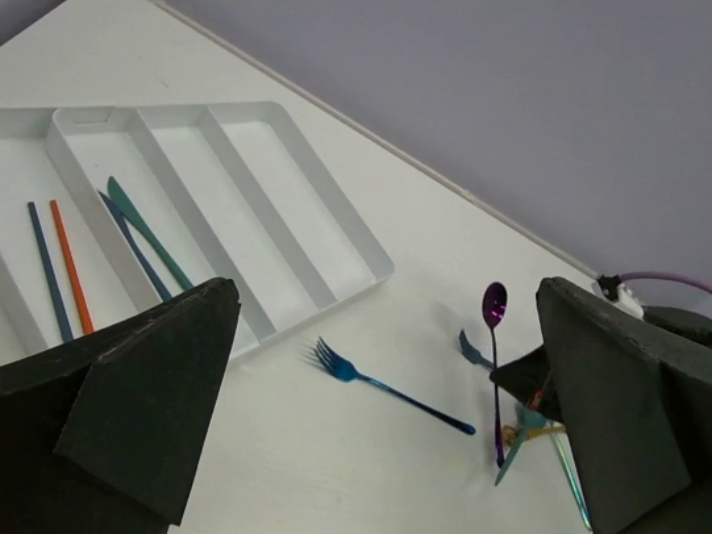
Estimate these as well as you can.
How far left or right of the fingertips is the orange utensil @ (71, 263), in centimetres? 25.4 centimetres left.
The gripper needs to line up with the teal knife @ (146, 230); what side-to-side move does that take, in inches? 8.7 inches left.
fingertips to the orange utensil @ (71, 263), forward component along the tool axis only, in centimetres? ~14.9 centimetres.
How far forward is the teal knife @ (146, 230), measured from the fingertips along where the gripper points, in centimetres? ~20.3 centimetres.
